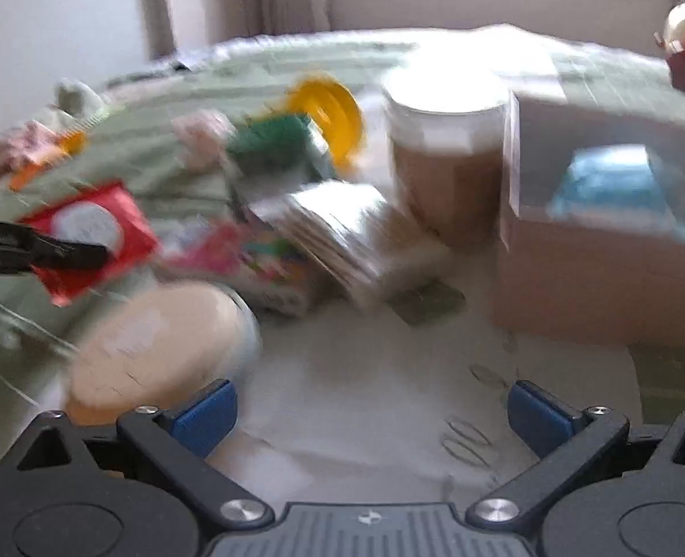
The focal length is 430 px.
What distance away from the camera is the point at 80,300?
0.888 ft

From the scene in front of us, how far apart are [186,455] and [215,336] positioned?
0.363ft

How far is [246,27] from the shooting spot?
2139 mm

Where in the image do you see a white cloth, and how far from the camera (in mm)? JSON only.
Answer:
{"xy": [364, 382], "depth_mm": 197}

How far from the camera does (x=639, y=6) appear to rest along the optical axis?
1387 millimetres

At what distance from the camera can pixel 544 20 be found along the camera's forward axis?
5.475ft

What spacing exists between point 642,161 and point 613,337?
12.6 cm

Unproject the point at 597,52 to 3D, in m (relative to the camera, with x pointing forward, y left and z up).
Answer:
(0.886, -0.668, 0.607)

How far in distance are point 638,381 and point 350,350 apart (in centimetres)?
14.6

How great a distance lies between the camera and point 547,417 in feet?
0.314

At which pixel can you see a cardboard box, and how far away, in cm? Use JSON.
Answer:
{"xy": [653, 267], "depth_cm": 16.1}

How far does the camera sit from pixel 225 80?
0.816 m

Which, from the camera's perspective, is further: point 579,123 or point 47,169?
point 47,169

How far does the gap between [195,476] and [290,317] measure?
17.3cm

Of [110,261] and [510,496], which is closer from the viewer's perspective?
[510,496]

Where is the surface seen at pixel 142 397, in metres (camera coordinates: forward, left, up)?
(0.145, 0.075, -0.044)

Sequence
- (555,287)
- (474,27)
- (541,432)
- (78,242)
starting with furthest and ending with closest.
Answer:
(474,27) → (78,242) → (555,287) → (541,432)

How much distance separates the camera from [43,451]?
0.068 metres

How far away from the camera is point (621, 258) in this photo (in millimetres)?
166
